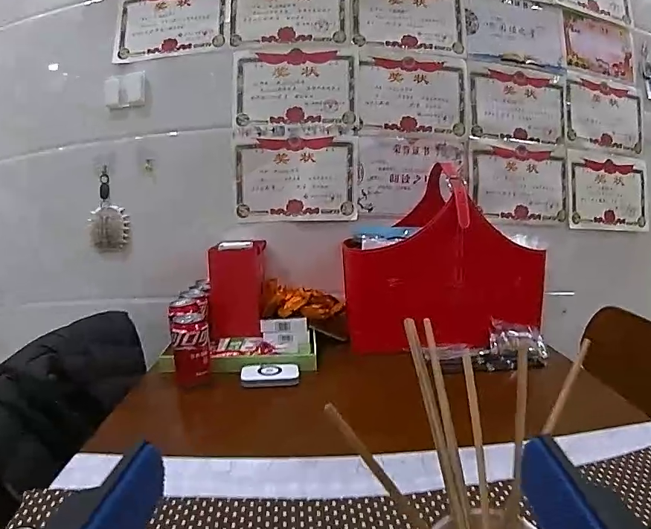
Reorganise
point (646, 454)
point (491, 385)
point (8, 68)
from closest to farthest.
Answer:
point (646, 454) < point (491, 385) < point (8, 68)

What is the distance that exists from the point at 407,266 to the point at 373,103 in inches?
15.83

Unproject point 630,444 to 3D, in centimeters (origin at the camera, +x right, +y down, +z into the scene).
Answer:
(40.9, 22.9, 47.7)

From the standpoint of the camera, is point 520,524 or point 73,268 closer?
point 520,524

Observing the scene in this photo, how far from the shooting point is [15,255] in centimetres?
101.8

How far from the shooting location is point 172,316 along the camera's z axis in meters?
0.787

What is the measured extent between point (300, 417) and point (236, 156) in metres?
0.622

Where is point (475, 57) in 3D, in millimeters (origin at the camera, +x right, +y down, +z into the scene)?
(352, -507, 985)

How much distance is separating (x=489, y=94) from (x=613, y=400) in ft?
2.432

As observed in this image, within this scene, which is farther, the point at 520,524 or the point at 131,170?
the point at 131,170

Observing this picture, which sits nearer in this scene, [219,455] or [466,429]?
[219,455]

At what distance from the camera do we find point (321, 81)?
3.237 feet

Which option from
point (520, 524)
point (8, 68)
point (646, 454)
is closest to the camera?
point (520, 524)

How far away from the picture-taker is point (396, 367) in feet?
2.641

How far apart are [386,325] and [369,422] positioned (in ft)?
0.982

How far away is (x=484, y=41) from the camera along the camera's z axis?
978 mm

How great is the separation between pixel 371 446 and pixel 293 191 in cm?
63.8

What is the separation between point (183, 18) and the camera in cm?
94.8

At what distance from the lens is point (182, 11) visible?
0.944 metres

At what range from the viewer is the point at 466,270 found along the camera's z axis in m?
0.854

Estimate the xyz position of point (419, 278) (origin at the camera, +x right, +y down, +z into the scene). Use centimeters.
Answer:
(17.9, 2.5, 85.8)

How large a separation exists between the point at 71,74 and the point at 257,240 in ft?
2.150

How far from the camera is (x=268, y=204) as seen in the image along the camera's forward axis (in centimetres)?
102.8
